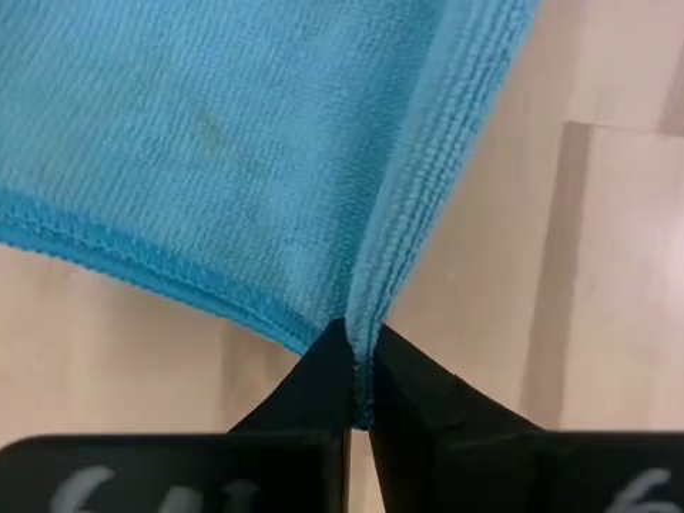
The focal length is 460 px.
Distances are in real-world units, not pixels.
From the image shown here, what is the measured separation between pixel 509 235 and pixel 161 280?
0.318 feet

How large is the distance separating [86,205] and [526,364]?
131mm

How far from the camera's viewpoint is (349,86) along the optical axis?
11.9 cm

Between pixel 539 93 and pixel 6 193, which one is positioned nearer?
pixel 6 193

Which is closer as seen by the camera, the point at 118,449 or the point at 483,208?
the point at 118,449

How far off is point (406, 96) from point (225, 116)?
0.046 metres

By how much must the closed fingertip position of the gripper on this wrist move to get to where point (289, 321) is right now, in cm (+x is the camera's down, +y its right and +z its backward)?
(-0.3, -1.6, -1.1)

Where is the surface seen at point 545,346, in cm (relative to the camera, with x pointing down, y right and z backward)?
(2.7, 6.1, -14.2)

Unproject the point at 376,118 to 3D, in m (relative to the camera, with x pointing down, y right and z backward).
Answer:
(-0.035, 0.009, -0.120)

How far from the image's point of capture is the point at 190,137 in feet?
0.376

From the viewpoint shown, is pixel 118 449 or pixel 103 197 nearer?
pixel 118 449

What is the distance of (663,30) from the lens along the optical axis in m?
0.133

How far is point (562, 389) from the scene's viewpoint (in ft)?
0.475

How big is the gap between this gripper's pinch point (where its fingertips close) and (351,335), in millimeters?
14

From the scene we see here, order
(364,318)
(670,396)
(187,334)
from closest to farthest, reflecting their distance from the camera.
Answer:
1. (364,318)
2. (187,334)
3. (670,396)

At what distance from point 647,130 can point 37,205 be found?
6.52 inches

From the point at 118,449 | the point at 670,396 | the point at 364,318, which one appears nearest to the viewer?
the point at 118,449

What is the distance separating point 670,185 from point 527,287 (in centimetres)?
5.1

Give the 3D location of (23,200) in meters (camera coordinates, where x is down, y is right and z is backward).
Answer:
(-0.014, -0.079, -0.108)

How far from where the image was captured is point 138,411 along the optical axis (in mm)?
129

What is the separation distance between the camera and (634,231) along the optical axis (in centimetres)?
14.0

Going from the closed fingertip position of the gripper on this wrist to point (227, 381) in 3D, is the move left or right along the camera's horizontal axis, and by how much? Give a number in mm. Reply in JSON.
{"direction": "left", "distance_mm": 36}

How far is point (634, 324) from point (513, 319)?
0.126ft

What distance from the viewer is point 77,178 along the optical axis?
110 mm

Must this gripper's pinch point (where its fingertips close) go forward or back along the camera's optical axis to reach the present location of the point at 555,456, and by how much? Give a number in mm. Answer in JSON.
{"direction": "back", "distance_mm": 74}

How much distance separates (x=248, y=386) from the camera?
132 millimetres

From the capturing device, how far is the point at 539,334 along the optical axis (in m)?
0.141
